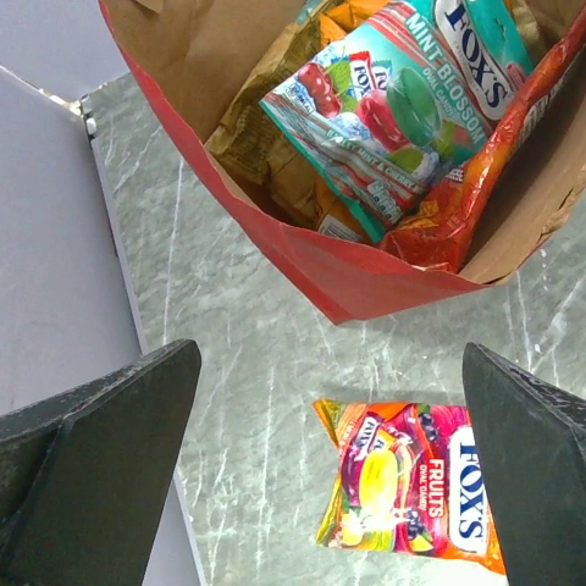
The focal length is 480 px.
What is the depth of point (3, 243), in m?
0.426
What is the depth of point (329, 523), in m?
0.411
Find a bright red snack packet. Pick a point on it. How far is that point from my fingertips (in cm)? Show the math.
Where the fingertips would meet: at (351, 356), depth ≈ 14.9 cm
Bright red snack packet: at (410, 495), depth ≈ 38.1 cm
Ahead = object depth − fingertip depth = 38.1 − 14.9 = 23.2 cm
Right of the fingertips ≈ 4.9 cm
Down from the fingertips ≈ 14.1 cm
Total distance = √(ahead² + right² + down²) = √(23.2² + 4.9² + 14.1²) = 27.6 cm
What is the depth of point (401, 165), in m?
0.340
